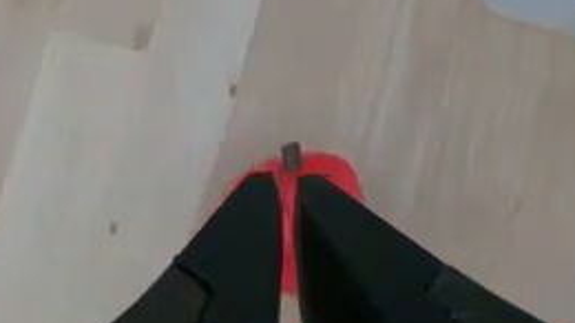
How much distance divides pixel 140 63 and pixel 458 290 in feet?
0.920

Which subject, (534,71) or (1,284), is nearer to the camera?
(1,284)

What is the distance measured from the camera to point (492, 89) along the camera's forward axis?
1.135 feet

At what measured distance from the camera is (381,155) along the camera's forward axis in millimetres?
340

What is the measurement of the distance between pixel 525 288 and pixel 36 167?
0.231m

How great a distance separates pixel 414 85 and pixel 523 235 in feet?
0.277

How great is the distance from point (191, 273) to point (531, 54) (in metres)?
0.308

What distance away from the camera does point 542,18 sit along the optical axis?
0.350 m

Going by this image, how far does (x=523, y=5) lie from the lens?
1.146 ft

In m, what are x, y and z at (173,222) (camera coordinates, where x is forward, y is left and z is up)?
(0.331, 0.053, -0.028)

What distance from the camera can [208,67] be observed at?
0.336 meters

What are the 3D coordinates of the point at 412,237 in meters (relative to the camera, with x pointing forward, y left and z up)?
(0.340, -0.056, -0.034)

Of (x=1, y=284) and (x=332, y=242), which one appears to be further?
(x=1, y=284)

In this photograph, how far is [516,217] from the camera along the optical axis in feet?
1.128

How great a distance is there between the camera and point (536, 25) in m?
0.349

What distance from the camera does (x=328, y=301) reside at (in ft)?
0.285

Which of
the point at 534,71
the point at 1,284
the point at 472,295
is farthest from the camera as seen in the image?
the point at 534,71
